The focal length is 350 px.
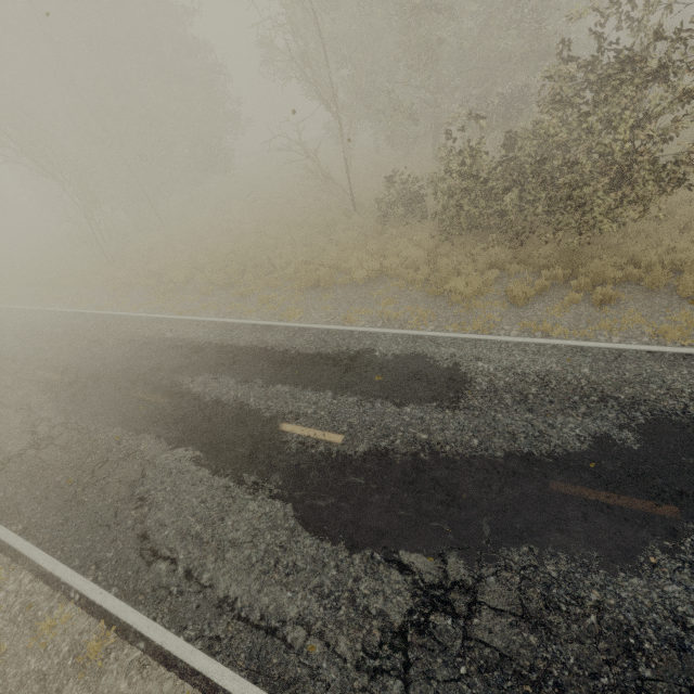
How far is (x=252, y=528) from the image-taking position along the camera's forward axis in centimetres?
577

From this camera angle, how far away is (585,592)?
165 inches

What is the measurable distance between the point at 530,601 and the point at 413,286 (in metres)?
8.51

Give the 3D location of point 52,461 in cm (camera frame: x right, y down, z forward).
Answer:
(-689, 268, 812)

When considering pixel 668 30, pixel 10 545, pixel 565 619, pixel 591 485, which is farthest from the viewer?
pixel 668 30

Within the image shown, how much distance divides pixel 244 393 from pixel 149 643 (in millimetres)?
4689

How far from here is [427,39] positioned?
46.7 feet

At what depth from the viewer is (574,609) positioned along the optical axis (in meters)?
4.10

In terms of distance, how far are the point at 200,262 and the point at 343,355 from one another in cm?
1135

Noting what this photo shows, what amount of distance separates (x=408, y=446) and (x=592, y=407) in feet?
10.8

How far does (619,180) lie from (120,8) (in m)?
27.7

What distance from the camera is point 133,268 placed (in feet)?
61.8

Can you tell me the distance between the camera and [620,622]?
3.93 meters

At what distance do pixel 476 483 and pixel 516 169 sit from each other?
32.7 ft

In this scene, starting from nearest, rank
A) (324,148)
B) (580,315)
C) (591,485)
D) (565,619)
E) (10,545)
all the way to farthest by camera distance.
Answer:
1. (565,619)
2. (591,485)
3. (10,545)
4. (580,315)
5. (324,148)

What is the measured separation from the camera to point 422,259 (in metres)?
12.0

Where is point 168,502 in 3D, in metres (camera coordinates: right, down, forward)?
(-3.36, 2.93, 6.53)

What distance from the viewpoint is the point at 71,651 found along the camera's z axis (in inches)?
203

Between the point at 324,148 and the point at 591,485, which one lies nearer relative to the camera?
the point at 591,485

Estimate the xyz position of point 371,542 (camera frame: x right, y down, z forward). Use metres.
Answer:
(0.36, 2.92, 5.18)

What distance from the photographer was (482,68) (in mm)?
18406

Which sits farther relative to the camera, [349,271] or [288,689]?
[349,271]
